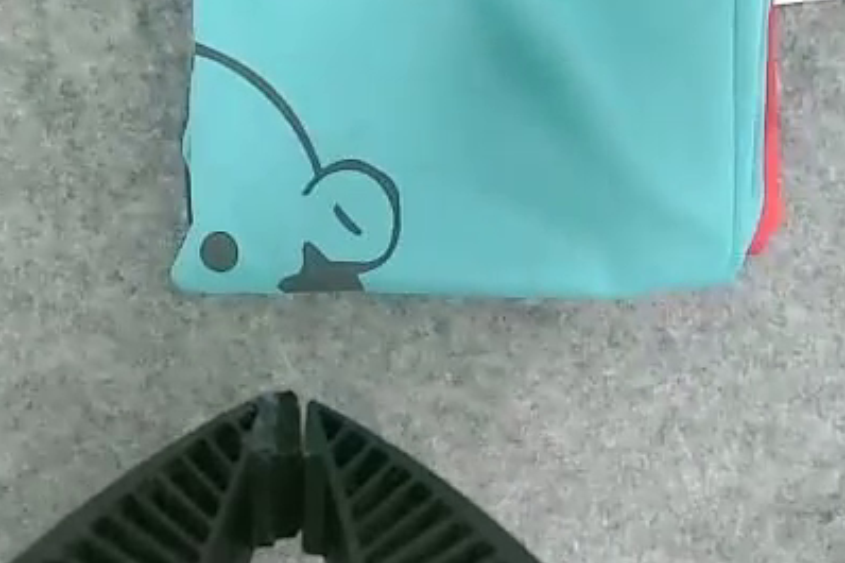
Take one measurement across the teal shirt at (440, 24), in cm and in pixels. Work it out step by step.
True size ~ 14.0 cm
Edge pixels: (194, 22), (776, 27)
Size in the image = sqrt((776 - 194)**2 + (27 - 22)**2) = 582 px
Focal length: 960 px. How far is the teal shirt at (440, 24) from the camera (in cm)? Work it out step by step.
Depth = focal length * true size / size in the image = 960 * 14.0 / 582 = 23.1 cm
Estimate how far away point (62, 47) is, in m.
0.253
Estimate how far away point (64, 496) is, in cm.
26.5
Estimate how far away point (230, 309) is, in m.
0.267
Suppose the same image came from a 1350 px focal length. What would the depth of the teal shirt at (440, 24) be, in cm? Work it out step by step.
Depth = focal length * true size / size in the image = 1350 * 14.0 / 582 = 32.5 cm
